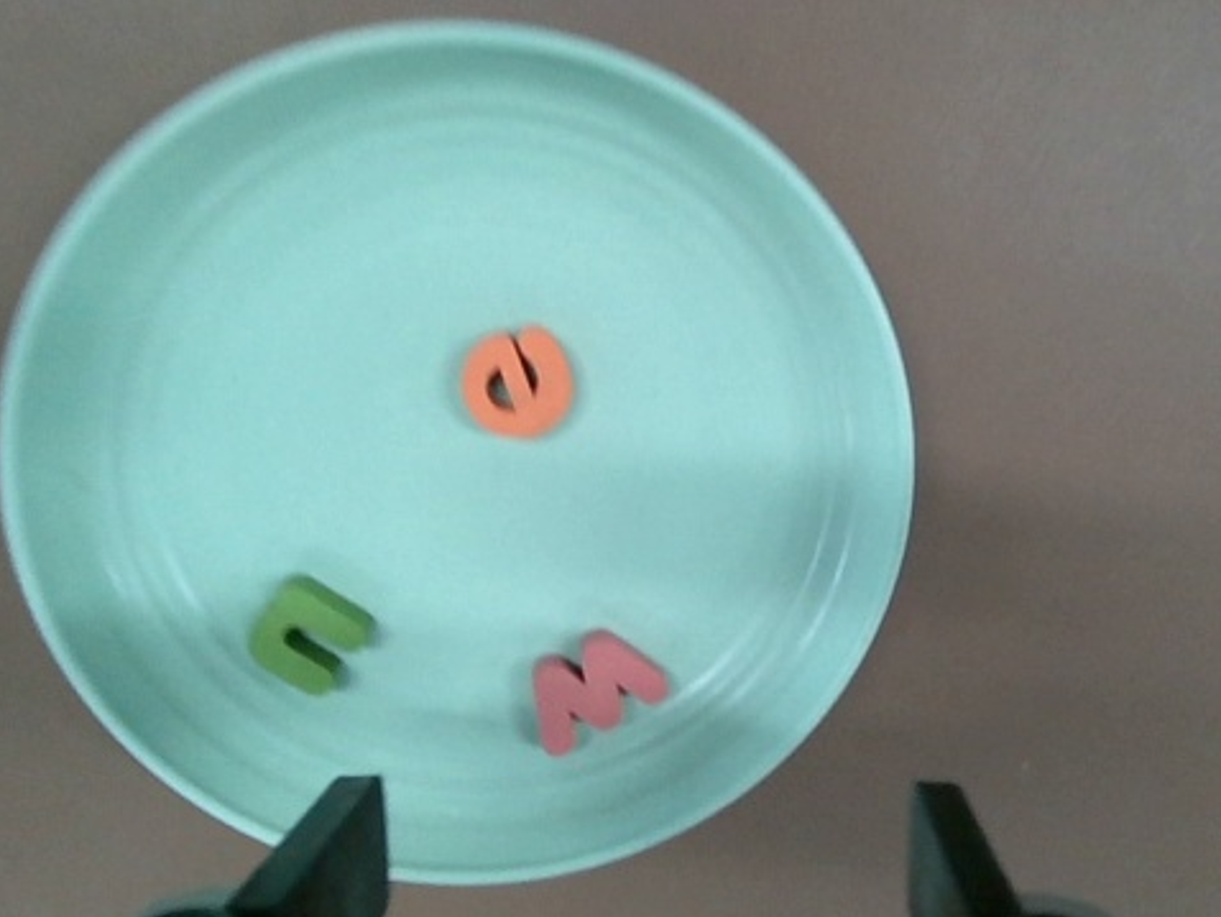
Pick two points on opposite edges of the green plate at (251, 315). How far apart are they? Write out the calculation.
Physical size ≈ 19.9 cm
Edges: (17, 324), (897, 573)
Size in pixels = √((897 - 17)² + (573 - 324)²) = 915 px
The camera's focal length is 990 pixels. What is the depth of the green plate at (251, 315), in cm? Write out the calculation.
Distance = focal length × physical size / size in pixels = 990 × 19.9 / 915 = 21.5 cm
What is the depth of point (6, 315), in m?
0.221
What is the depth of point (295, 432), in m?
0.231
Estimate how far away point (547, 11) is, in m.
0.224
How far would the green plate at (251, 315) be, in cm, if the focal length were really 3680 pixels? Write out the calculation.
Distance = focal length × physical size / size in pixels = 3680 × 19.9 / 915 = 80.0 cm
